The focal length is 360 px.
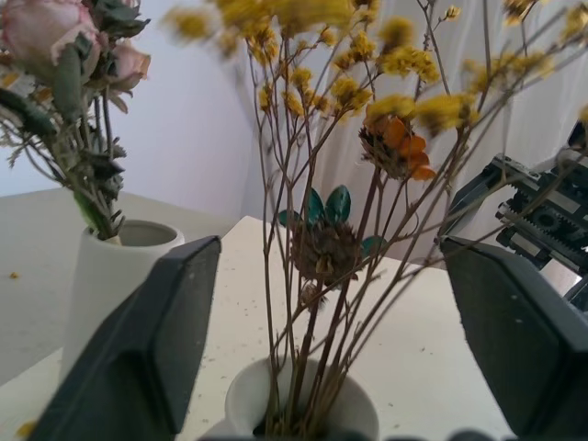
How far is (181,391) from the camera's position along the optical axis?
0.242ft

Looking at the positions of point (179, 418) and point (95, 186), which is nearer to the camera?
point (179, 418)

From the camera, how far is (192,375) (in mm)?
80

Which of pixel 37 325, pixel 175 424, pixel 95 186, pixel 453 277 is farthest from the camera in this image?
pixel 37 325

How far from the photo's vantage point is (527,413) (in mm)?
70

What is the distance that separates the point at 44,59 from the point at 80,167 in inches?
1.96

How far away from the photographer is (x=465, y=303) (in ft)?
0.30

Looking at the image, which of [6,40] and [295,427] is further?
[295,427]

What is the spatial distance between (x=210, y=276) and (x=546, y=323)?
0.07 meters

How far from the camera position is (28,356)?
0.969 ft

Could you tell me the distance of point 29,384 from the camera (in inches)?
10.47

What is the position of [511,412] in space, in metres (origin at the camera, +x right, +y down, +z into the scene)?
(0.045, 0.040, 0.075)

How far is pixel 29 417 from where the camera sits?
24.0cm

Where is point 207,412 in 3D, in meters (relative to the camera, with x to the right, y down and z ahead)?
(-0.065, 0.139, 0.264)

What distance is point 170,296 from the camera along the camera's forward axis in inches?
2.68

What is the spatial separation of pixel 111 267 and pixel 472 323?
18.0 cm

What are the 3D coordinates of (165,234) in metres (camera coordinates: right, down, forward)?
(-0.083, 0.008, 0.232)

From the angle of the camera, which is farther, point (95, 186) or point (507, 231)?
point (507, 231)

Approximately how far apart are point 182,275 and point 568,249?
0.25 meters

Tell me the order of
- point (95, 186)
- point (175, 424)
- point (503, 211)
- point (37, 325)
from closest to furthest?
point (175, 424) → point (95, 186) → point (503, 211) → point (37, 325)

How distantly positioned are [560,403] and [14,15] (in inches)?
8.60

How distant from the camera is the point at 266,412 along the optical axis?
220mm

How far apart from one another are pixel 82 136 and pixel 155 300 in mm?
143
